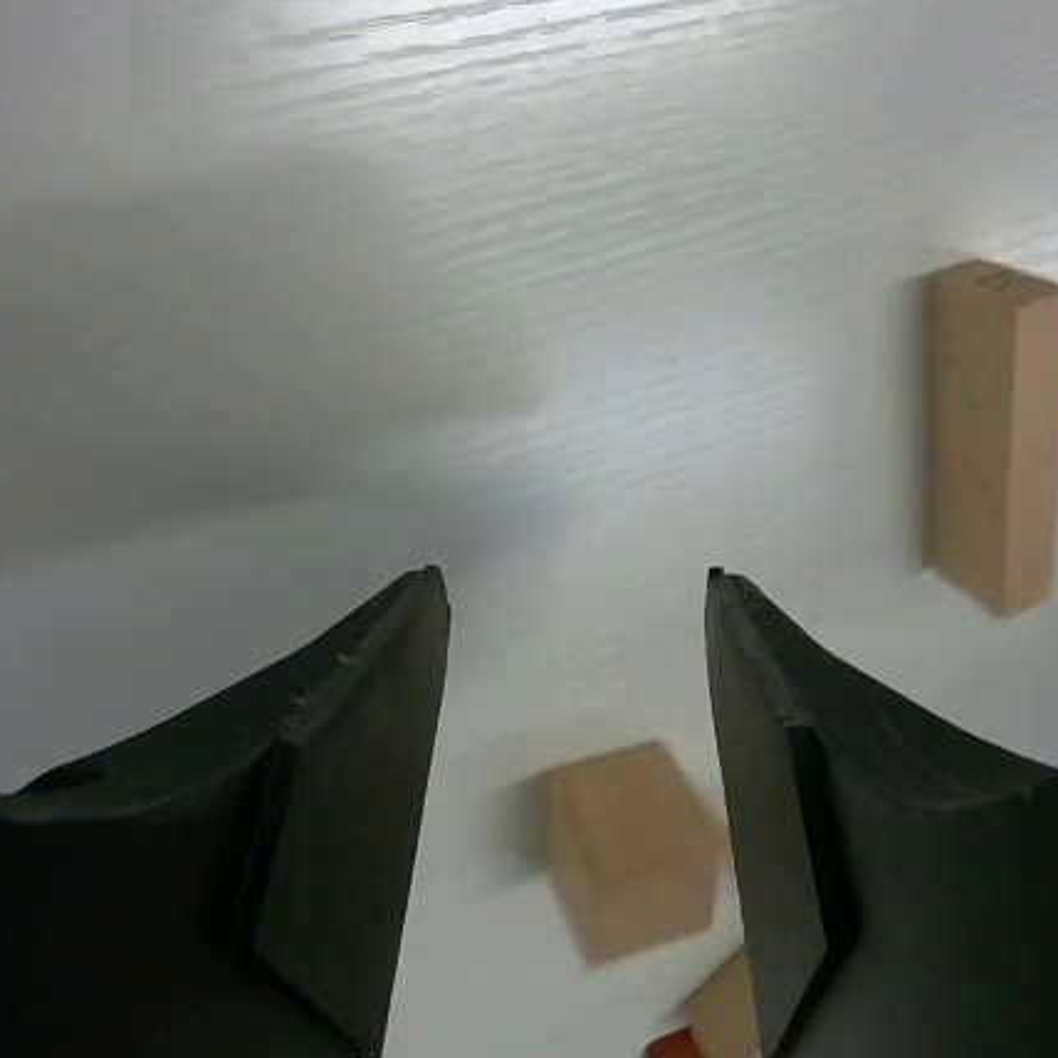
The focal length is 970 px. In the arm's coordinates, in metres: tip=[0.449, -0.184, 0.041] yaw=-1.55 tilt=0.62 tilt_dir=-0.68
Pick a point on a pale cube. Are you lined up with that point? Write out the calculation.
Pale cube: at (631, 849)
Where the gripper would land if it went straight down: (500, 507)
Gap right in the picture ~ 0.017 m
Gap up in the picture ~ -0.070 m
Picture right, in the arm's axes = (cos(yaw), sin(yaw)) = (cos(-1.55), sin(-1.55)) = (0.021, -1.000)
Picture up, in the arm's axes = (-sin(yaw), cos(yaw)) = (1.000, 0.021)
Move = gap right * picture right + gap up * picture up = 0.017 * (0.021, -1.000) + (-0.070) * (1.000, 0.021) = (-0.070, -0.018) m
New position = tip + move = (0.449, -0.184) + (-0.070, -0.018) = (0.379, -0.202) m
Distance to move = sqrt((-0.070)**2 + (-0.018)**2) = 0.072 m
Lined up (within 0.02 m)? 0.072 >= 0.02, so no
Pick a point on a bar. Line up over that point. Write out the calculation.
Bar: at (994, 436)
Where the gripper would land if it went straight down: (500, 507)
Gap right in the picture ~ 0.097 m
Gap up in the picture ~ 0.005 m
Picture right, in the arm's axes = (cos(yaw), sin(yaw)) = (cos(-1.55), sin(-1.55)) = (0.021, -1.000)
Picture up, in the arm's axes = (-sin(yaw), cos(yaw)) = (1.000, 0.021)
Move = gap right * picture right + gap up * picture up = 0.097 * (0.021, -1.000) + 0.005 * (1.000, 0.021) = (0.007, -0.097) m
New position = tip + move = (0.449, -0.184) + (0.007, -0.097) = (0.456, -0.281) m
Distance to move = sqrt(0.007**2 + (-0.097)**2) = 0.097 m
Lined up to begin with (within 0.02 m)? 0.097 >= 0.02, so no
